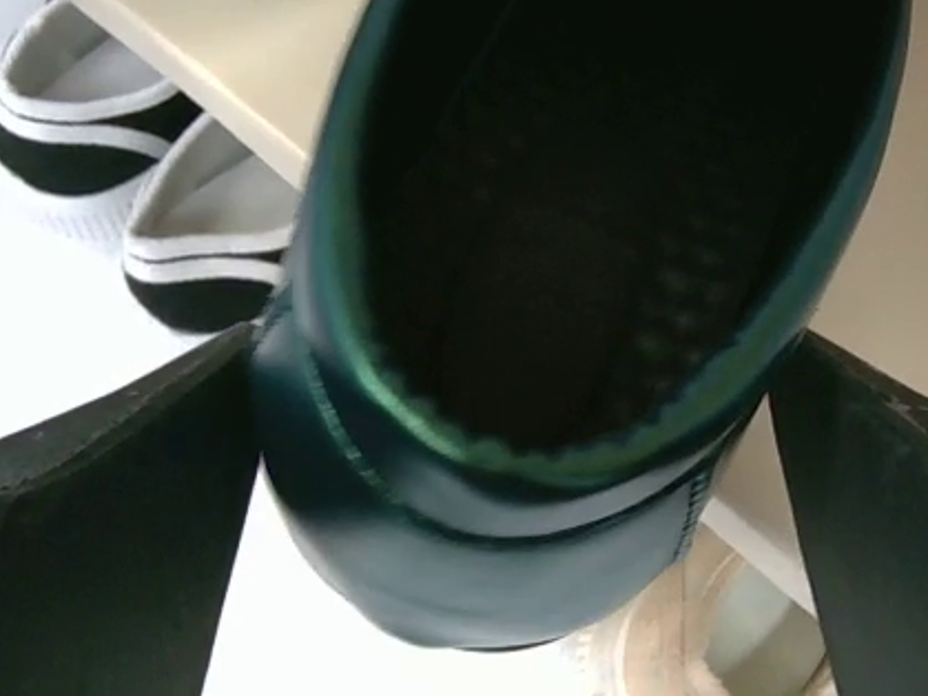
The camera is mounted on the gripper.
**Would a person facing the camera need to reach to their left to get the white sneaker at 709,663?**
yes

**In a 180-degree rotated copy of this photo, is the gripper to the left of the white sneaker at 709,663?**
no

